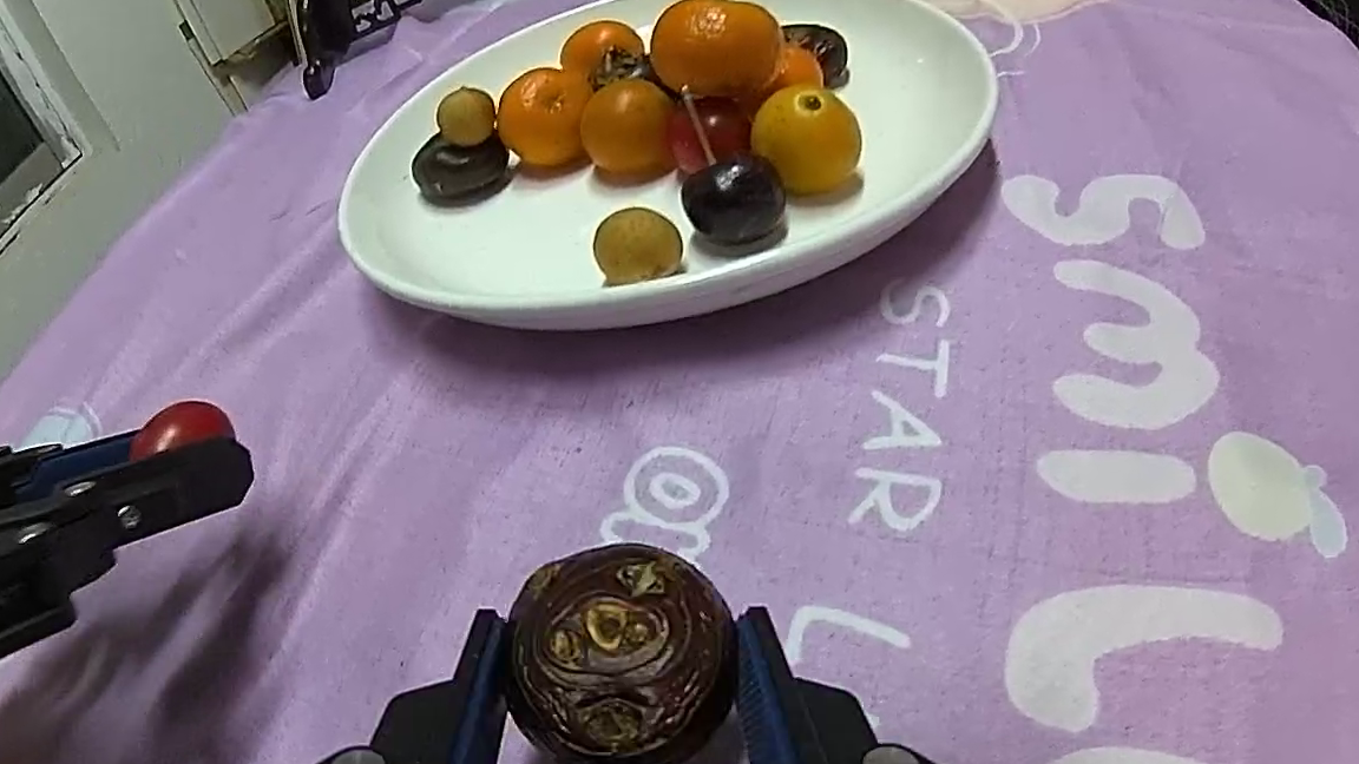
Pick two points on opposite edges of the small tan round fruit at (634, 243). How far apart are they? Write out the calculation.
True span ≈ 2.6 cm
Endpoints: (593, 252), (680, 235)
Span in pixels = √((680 − 593)² + (252 − 235)²) = 89 px
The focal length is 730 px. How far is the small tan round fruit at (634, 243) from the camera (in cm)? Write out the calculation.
Depth = focal length × true span / span in pixels = 730 × 2.6 / 89 = 21.3 cm
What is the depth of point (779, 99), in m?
0.204
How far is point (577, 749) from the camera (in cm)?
10.1
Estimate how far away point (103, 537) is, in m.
0.125
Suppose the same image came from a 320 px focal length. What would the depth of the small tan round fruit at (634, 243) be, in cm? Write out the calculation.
Depth = focal length × true span / span in pixels = 320 × 2.6 / 89 = 9.3 cm
